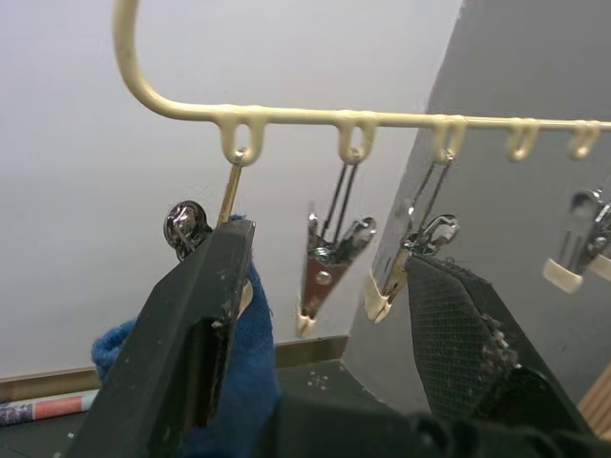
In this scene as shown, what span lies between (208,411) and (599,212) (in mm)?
212

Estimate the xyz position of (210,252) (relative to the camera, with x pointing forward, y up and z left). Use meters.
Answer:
(0.078, -0.005, 0.020)

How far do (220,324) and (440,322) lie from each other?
4.8cm

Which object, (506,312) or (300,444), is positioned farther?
(506,312)

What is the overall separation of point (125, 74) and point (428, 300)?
0.373ft

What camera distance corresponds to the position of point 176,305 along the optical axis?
0.066 meters

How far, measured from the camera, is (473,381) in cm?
6.9

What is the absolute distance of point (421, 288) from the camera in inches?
3.71

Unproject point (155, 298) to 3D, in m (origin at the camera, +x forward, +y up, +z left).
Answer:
(0.071, -0.013, 0.028)

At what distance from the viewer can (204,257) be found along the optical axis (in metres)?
0.077

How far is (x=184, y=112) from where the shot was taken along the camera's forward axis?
5.00 inches

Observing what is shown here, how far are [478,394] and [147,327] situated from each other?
0.060 meters

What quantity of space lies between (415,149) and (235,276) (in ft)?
3.036

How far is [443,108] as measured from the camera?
2.776 feet

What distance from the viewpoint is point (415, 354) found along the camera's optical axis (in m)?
0.091

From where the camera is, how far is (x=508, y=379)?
0.063 meters

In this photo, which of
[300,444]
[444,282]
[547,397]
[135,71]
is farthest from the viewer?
[135,71]

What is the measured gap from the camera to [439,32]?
86.8 cm

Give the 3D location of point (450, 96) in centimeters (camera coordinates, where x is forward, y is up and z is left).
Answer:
(83.0, 29.7, -32.3)

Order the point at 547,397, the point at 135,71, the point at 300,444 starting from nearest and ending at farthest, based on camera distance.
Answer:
the point at 300,444 → the point at 547,397 → the point at 135,71

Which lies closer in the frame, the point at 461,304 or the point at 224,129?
the point at 461,304

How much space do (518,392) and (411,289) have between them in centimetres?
4.1

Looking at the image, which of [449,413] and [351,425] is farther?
[449,413]
